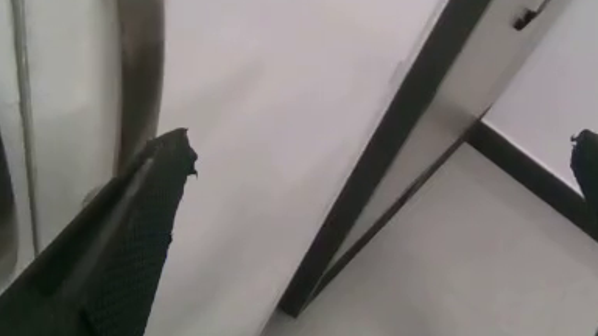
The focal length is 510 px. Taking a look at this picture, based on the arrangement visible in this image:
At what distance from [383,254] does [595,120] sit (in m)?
0.642

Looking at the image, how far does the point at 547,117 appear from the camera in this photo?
127.6cm

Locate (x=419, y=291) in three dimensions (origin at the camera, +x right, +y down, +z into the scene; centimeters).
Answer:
(25.9, 26.5, 106.6)

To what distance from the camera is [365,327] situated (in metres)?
0.986

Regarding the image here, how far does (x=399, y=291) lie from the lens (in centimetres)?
105.6

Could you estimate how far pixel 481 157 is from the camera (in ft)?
4.737

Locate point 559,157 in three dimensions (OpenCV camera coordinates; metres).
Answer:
(0.698, -0.027, 1.296)

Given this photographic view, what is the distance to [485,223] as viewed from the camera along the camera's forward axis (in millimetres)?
1266

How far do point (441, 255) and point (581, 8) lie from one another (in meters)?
0.665

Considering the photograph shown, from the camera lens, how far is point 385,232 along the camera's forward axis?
1.136m

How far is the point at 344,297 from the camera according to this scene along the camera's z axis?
1001 millimetres

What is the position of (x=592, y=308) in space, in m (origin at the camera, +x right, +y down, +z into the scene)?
(0.729, 0.351, 1.194)

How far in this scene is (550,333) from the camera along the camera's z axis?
1099 mm

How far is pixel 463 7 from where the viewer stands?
1.594ft
